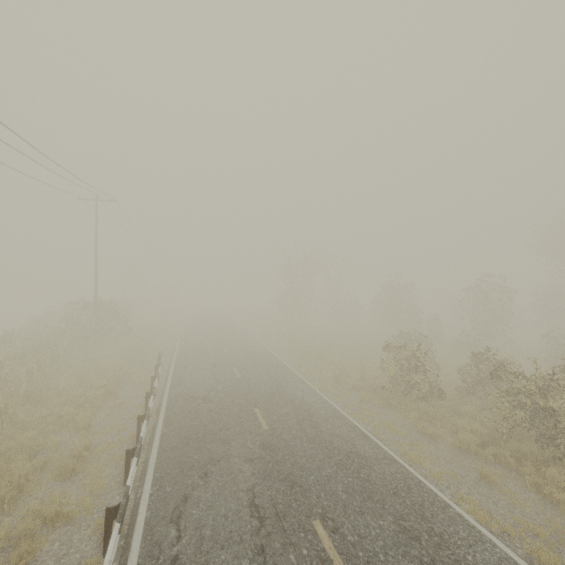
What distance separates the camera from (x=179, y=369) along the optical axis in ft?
55.3

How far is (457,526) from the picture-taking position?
6.36m

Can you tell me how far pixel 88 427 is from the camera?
10047 millimetres

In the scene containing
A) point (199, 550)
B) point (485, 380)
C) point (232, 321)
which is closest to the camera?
point (199, 550)

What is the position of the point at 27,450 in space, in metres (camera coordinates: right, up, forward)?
(-7.52, -4.97, 8.34)

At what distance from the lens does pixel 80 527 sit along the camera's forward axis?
20.1 ft

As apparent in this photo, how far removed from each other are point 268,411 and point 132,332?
20853 millimetres

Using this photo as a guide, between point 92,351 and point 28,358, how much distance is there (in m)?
5.08

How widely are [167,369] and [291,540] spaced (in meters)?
13.5

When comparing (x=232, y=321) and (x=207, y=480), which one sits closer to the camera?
(x=207, y=480)

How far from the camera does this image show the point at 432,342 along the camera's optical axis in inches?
768

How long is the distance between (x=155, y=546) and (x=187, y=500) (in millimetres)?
1166

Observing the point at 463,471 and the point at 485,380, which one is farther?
the point at 485,380

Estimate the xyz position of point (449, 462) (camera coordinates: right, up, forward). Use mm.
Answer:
(5394, -5793, 9109)

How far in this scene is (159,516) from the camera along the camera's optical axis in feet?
20.6

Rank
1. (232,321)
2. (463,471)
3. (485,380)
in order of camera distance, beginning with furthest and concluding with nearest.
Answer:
(232,321) > (485,380) > (463,471)

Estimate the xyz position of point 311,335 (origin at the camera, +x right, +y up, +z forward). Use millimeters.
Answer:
(3099, -5769, 30516)

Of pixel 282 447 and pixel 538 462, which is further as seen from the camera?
pixel 538 462

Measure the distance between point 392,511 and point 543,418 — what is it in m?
6.73

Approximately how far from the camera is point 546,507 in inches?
289

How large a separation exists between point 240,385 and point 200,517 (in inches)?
320
